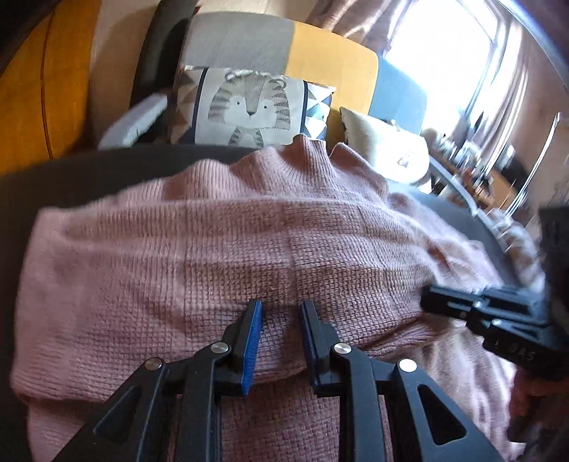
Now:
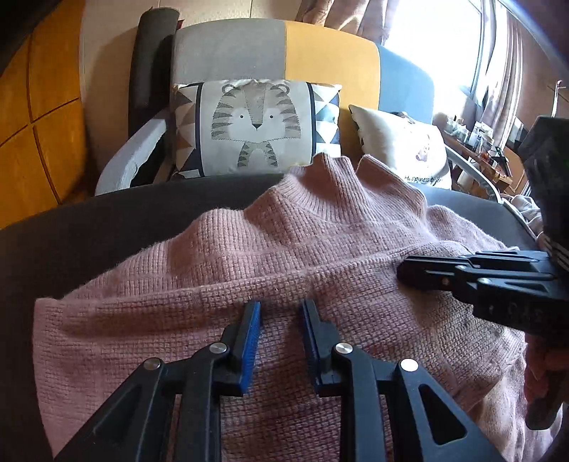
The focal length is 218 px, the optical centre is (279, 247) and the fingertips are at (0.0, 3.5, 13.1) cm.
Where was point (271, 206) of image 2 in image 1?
[252, 164]
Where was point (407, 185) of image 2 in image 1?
[373, 170]
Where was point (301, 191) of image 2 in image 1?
[277, 158]
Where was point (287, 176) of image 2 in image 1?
[269, 148]
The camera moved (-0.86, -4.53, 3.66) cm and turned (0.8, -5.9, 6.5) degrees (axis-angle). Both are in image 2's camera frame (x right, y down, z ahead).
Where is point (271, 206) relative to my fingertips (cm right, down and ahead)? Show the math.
Same point in image 1: (252, 164)
Lens distortion: too large to triangulate
Depth by eye: about 17.8 cm
Right of the camera = (x - centre x) * depth / focal length = (271 - 279) * 17.8 / 218 = -0.7 cm
Down from the camera = (y - centre y) * depth / focal length = (206 - 247) * 17.8 / 218 = -3.3 cm
From the fingertips = (right, down, depth) - fingertips = (-0.7, -3.3, 17.8) - (0.0, 3.5, 13.1) = (-0.7, -6.8, 4.7) cm
Would the fingertips close on that exact spot? no
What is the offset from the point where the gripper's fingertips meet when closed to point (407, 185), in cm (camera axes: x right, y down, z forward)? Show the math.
Same point in image 1: (373, 170)
Lens distortion: too large to triangulate
Depth by eye: about 22.0 cm
Right of the camera: about 15.1 cm
Down from the camera: about -7.3 cm
From the fingertips = (right, down, depth) - fingertips = (15.1, -7.3, 22.0) - (0.0, 3.5, 13.1) = (15.1, -10.8, 8.9) cm
Would the fingertips close on that exact spot? no
